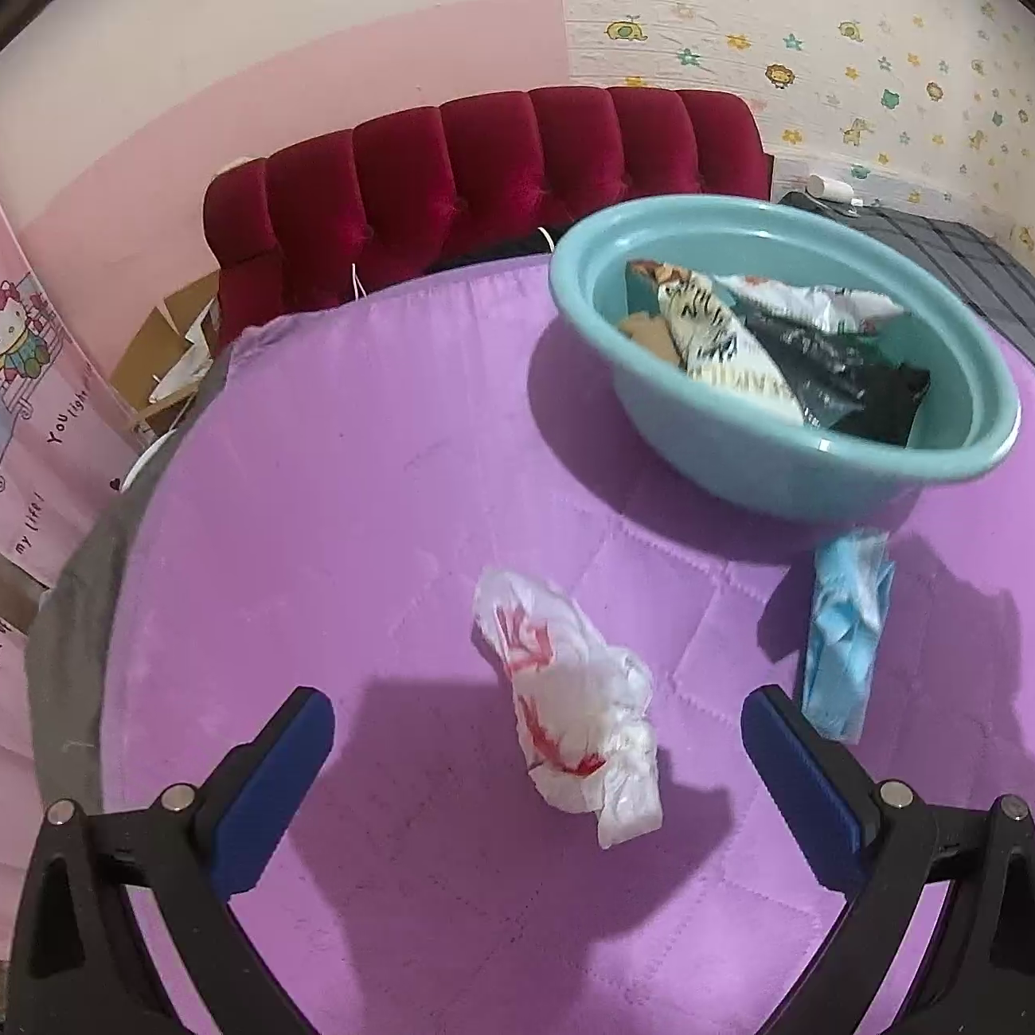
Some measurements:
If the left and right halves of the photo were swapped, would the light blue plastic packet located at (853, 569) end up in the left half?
Yes.
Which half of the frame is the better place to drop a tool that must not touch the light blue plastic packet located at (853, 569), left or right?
Left.
